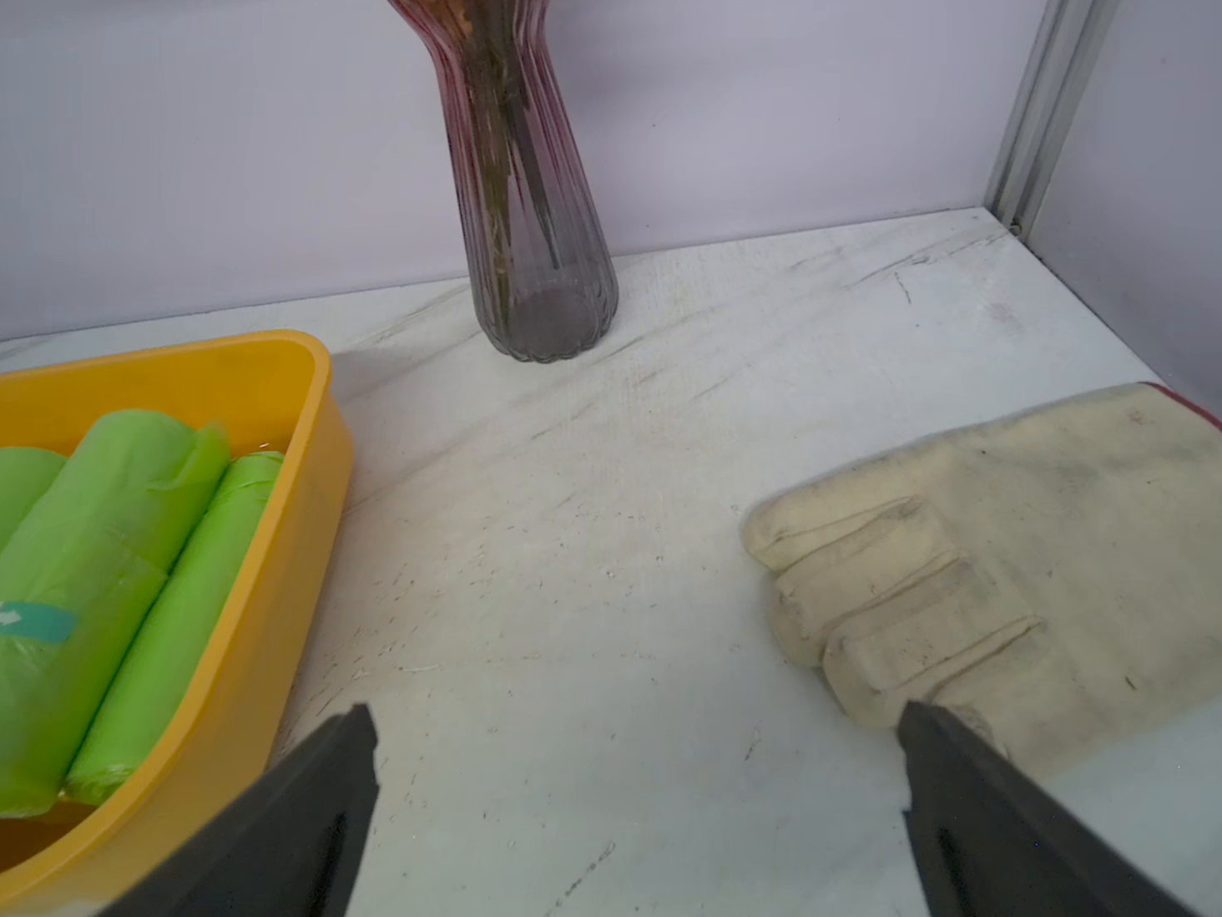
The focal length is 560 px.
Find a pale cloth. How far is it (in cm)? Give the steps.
Pixel: (1065, 569)
Opposite edges: (1016, 416), (1140, 732)
Apparent size = sqrt((1140 - 1016)**2 + (732 - 416)**2) = 339 px
Physical size ~ 14.9 cm
Depth = focal length * physical size / apparent size = 560 * 14.9 / 339 = 24.6 cm
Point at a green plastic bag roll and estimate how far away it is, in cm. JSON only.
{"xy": [169, 645], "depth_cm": 20.5}
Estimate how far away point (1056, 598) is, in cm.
24.2
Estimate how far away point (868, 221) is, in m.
0.514
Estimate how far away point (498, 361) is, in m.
0.409
